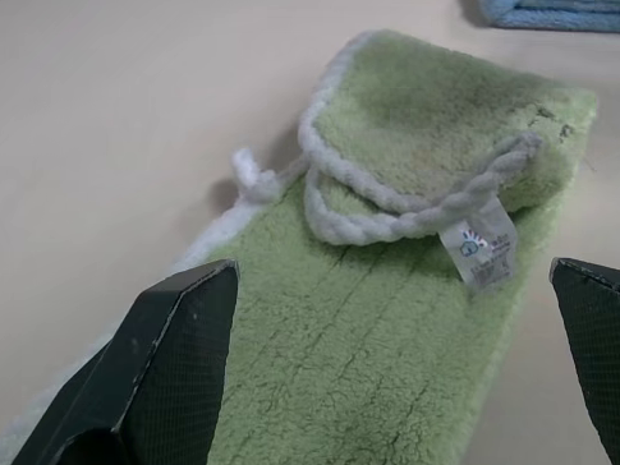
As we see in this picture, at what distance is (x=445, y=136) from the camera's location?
20.3 centimetres

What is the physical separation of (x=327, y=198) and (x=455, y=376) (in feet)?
0.276

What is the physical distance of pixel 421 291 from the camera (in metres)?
0.173

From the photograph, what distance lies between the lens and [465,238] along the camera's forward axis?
175 millimetres

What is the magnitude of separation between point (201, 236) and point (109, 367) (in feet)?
0.450

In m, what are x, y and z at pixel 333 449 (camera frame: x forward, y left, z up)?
(0.135, -0.006, -0.058)

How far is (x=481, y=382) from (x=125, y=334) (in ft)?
0.372

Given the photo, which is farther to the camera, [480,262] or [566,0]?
[566,0]

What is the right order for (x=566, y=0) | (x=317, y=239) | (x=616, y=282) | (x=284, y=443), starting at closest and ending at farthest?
(x=616, y=282), (x=284, y=443), (x=317, y=239), (x=566, y=0)

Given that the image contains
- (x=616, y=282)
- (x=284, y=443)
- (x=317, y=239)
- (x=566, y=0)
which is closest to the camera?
(x=616, y=282)

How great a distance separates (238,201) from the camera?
21.8cm

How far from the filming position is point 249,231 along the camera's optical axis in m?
0.201

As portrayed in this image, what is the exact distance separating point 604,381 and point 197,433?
0.066 meters

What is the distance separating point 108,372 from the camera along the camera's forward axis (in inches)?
2.55

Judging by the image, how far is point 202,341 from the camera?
0.083m

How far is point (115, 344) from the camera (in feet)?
0.226

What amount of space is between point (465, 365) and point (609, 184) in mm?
123

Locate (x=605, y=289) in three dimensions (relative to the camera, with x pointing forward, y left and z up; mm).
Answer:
(79, -49, -9)

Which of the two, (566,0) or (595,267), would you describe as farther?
(566,0)

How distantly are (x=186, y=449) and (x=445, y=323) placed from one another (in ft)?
0.361

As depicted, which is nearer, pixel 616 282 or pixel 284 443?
pixel 616 282

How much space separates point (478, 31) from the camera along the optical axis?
0.356 m

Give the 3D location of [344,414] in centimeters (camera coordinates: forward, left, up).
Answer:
(14.2, -1.0, -5.2)
